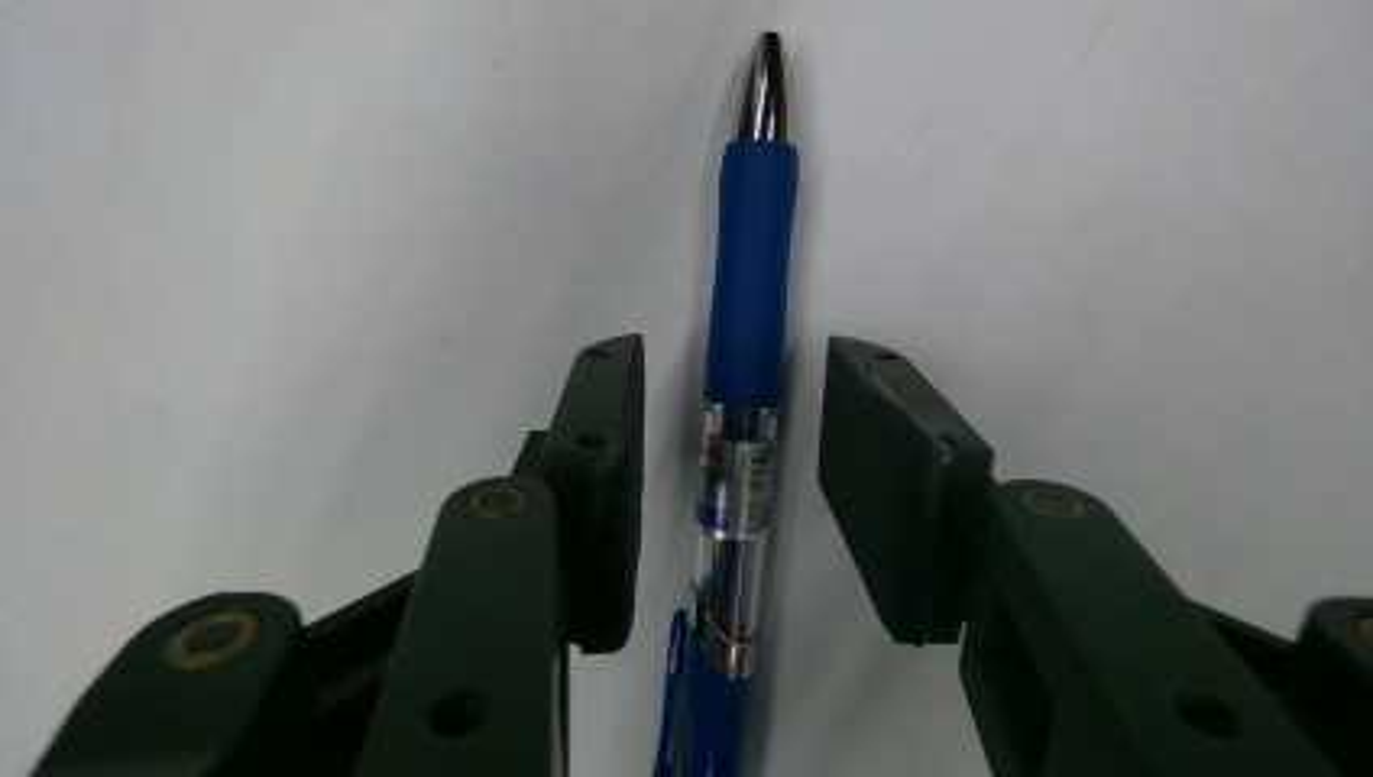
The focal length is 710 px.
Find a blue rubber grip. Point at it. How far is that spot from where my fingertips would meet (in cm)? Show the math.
Where the fingertips would meet: pixel (746, 435), depth ≈ 11.4 cm
Blue rubber grip: pixel (759, 166), depth ≈ 10.4 cm
Ahead = object depth - fingertip depth = 10.4 - 11.4 = -1.0 cm
Right of the fingertips ≈ 0.1 cm
Down from the fingertips ≈ -4.0 cm
Total distance = sqrt(ahead^2 + right^2 + down^2) = sqrt((-1.0)^2 + 0.1^2 + (-4.0)^2) = 4.1 cm
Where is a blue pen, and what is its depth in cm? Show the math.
Position in the image: (714, 639)
Edge pixels: (708, 403), (776, 411)
Apparent span = sqrt((776 - 708)^2 + (411 - 403)^2) = 68 px
Real span ≈ 1.0 cm
Distance from the camera = focal length * real span / apparent span = 710 * 1.0 / 68 = 10.4 cm
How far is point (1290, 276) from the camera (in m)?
0.102
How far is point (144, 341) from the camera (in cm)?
13.2
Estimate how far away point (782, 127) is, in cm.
10.6
